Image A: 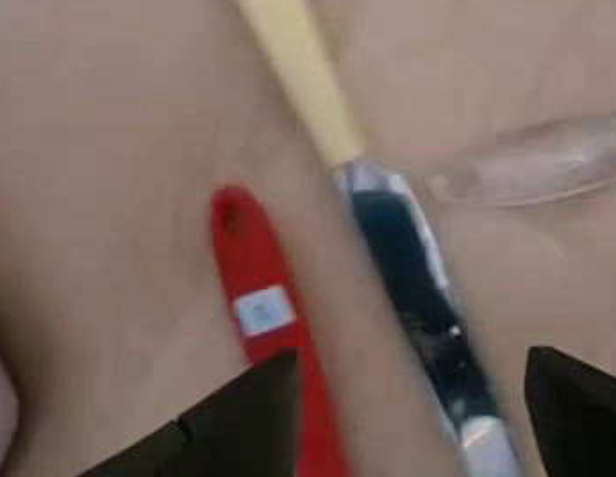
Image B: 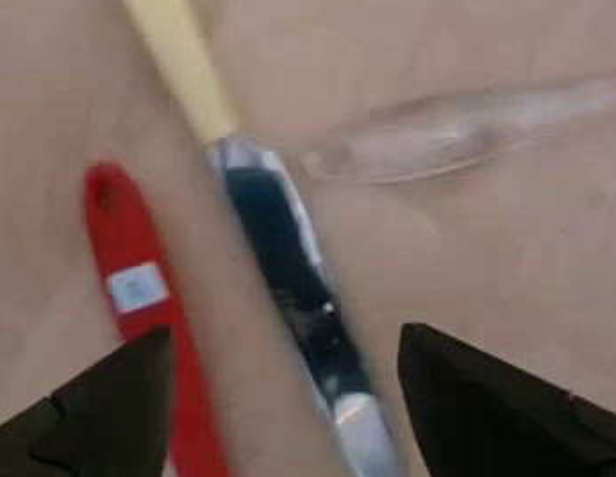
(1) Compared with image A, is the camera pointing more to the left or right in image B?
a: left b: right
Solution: b
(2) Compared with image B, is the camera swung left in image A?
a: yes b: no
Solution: a
